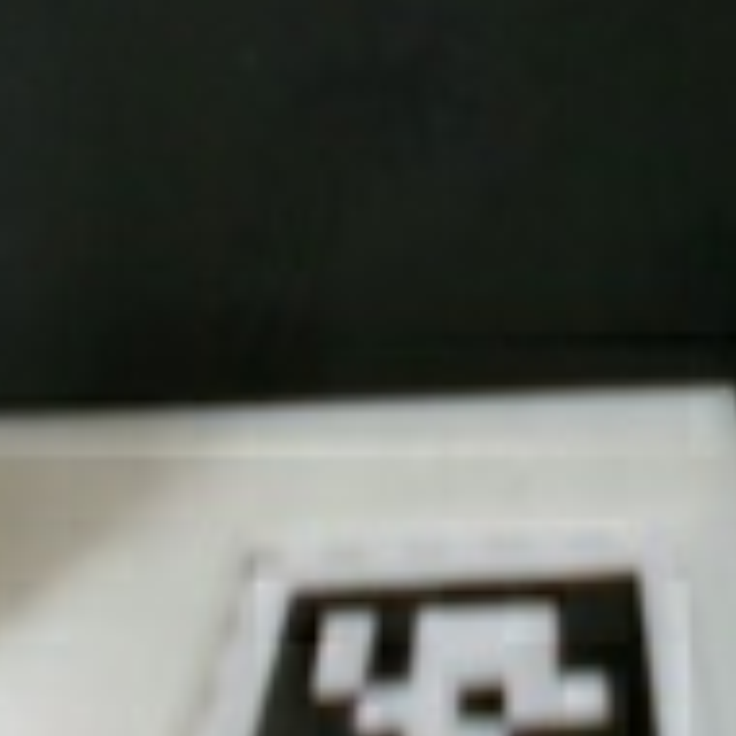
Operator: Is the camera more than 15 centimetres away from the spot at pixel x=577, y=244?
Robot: No
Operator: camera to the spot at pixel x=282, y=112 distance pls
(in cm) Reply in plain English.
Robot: The camera's distance to the spot at pixel x=282, y=112 comes out to 9.1 centimetres.
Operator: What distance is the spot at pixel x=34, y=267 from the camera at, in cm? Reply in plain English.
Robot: The depth of the spot at pixel x=34, y=267 is 9.6 centimetres.
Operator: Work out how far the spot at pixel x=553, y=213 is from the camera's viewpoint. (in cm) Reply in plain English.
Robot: From where the picture was taken, the spot at pixel x=553, y=213 is about 8.9 centimetres away.
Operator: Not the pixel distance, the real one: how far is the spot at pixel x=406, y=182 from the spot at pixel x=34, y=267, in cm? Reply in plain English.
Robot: A straight line from the spot at pixel x=406, y=182 to the spot at pixel x=34, y=267 would be 2.8 centimetres long.
